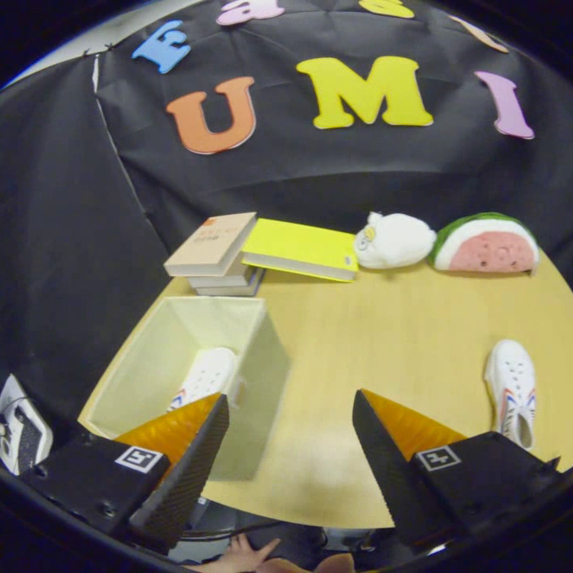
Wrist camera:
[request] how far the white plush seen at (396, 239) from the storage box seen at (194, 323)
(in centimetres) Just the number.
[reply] 45
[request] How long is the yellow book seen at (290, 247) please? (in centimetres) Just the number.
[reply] 25
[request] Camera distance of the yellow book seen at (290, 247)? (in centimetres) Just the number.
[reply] 57
